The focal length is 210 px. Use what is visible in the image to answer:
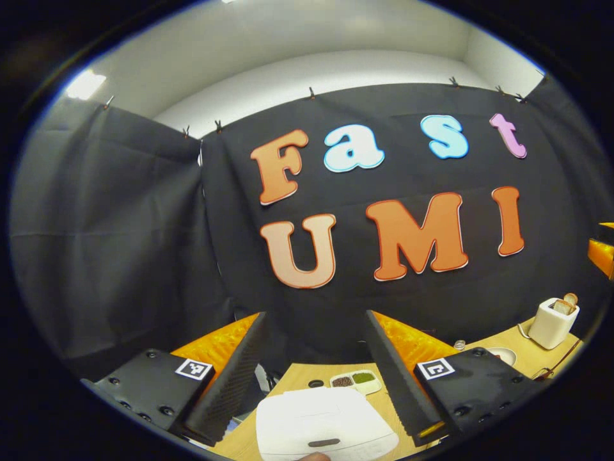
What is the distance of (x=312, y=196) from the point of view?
730 millimetres

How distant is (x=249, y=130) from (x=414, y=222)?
0.88 m

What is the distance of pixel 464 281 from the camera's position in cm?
50.9

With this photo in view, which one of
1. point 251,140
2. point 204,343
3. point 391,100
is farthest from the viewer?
point 251,140

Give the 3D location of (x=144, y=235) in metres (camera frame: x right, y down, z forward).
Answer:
(-0.593, 0.017, 0.570)

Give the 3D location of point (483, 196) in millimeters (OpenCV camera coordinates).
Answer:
(603, -135, 500)

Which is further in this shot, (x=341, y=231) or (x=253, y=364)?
(x=341, y=231)

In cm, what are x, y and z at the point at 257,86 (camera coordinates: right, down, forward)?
(-32.9, -104.9, 97.1)

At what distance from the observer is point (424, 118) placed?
1.926 feet

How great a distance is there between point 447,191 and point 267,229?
2.258 ft

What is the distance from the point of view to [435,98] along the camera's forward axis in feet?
1.86

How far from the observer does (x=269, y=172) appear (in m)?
0.81

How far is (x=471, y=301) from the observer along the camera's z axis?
0.49m

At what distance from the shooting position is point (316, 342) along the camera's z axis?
0.72 meters

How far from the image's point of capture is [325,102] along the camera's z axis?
2.453 feet

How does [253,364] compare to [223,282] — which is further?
[223,282]

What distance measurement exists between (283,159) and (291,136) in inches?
5.01

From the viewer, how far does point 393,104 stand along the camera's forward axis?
633mm

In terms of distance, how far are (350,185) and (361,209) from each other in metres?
0.10

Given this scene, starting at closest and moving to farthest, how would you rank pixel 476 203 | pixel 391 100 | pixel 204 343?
1. pixel 204 343
2. pixel 476 203
3. pixel 391 100

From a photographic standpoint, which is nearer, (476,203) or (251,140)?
(476,203)

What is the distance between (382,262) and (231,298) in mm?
707

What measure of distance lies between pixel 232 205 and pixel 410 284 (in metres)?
0.83
